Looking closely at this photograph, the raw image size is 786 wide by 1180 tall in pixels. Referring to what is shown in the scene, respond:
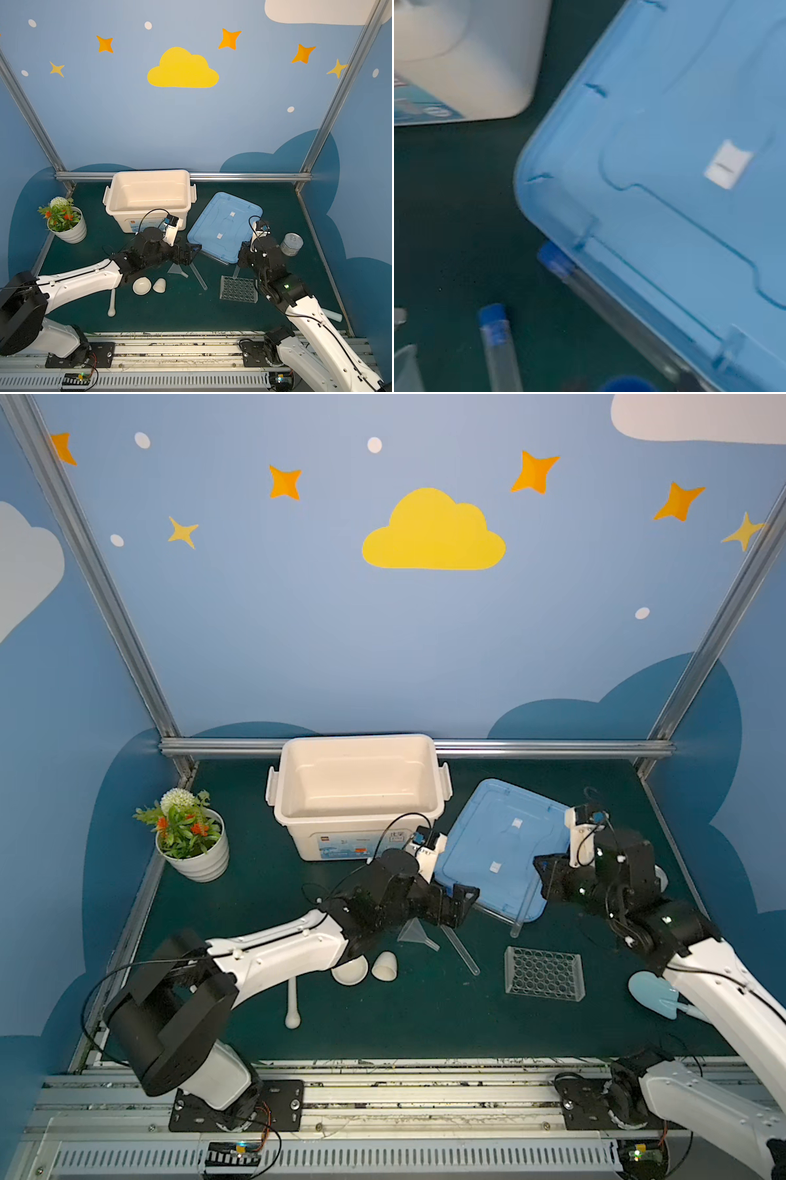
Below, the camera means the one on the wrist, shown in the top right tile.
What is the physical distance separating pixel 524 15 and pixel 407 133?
0.140 meters

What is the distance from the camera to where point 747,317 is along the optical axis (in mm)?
297

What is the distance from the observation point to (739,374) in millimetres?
292

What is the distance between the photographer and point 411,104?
0.379 metres

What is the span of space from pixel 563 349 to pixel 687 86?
173mm

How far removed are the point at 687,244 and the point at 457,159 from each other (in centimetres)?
19.0

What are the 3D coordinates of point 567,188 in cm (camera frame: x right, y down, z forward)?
(-1.4, -0.8, 36.2)

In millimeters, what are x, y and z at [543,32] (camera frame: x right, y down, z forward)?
(-35, -122, 403)

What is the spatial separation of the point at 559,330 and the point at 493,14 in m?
0.189

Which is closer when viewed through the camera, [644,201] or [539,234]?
[644,201]

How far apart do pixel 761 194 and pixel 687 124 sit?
0.064 m

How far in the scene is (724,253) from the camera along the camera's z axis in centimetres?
31.1

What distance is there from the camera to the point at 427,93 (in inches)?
14.15

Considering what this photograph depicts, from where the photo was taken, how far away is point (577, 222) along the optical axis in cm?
35.2

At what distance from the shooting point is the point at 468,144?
0.412 metres

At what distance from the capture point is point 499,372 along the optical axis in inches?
13.58

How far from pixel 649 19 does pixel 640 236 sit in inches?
5.86

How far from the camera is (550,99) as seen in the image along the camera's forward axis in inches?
15.57

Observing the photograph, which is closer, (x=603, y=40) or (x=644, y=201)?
(x=644, y=201)

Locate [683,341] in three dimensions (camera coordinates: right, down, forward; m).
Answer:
(0.053, 0.072, 0.307)
